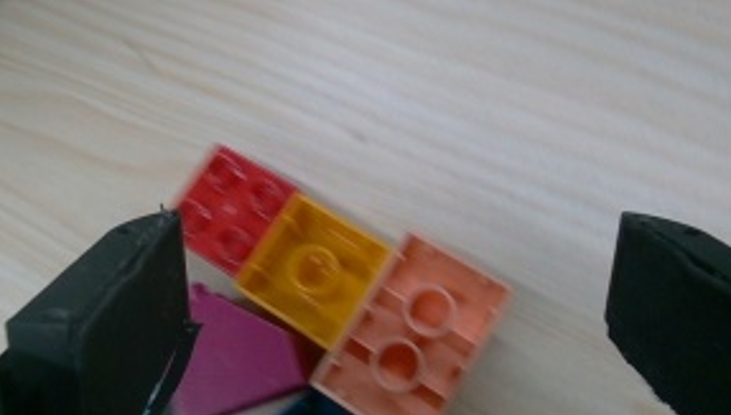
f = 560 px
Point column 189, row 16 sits 20.8 cm from the camera.
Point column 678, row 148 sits 17.8 cm from the camera.
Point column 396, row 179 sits 18.1 cm from the camera.
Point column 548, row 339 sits 16.2 cm from the camera.
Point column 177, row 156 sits 18.9 cm from the camera.
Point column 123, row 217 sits 18.4 cm from the camera.
